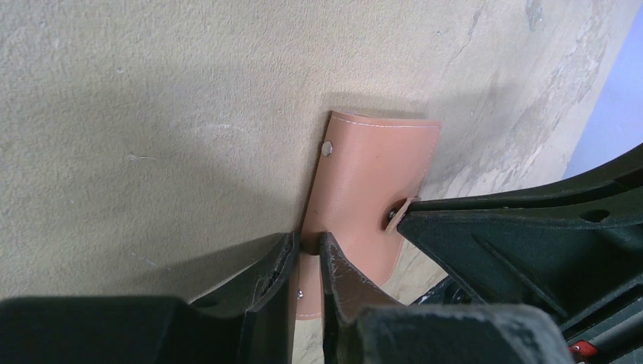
Question: Guess how far the surface at 332,256 is from the lens.
(1) 6.2 cm (2) 19.0 cm (3) 10.9 cm
Answer: (3)

Question: Find the difference in distance from the camera, the surface at 462,265 versus the surface at 108,175.
(1) 6.8 cm (2) 13.4 cm
Answer: (1)

Question: Range to the surface at 205,122?
(1) 10.5 cm (2) 5.2 cm
Answer: (1)

Question: Is the surface at 481,37 more remote from the camera than the surface at 531,254?
(1) Yes (2) No
Answer: (1)

Question: What depth would a depth sensor at the camera report for the surface at 30,80?
(1) 4.4 cm (2) 12.4 cm (3) 7.4 cm
Answer: (3)

Question: what's the real distance the surface at 531,254 to the surface at 108,175
(1) 16.5 cm (2) 33.0 cm
Answer: (1)

Question: Let me check the distance from the surface at 462,265 to the surface at 205,122.
(1) 7.9 cm (2) 13.4 cm
Answer: (2)

